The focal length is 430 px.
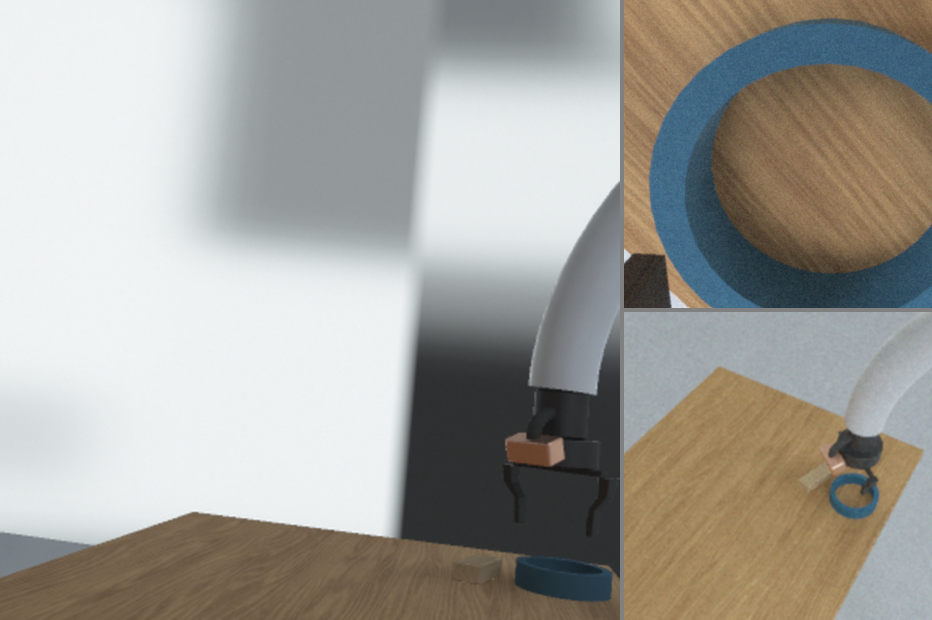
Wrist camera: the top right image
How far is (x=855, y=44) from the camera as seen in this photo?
9.7 centimetres

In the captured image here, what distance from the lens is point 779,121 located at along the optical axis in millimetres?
132

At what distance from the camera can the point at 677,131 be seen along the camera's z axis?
112mm

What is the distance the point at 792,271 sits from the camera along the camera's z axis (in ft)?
0.485

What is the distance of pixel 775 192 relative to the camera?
14.1 centimetres

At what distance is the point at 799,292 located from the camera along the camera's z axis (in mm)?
138

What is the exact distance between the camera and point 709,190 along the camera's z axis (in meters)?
0.138
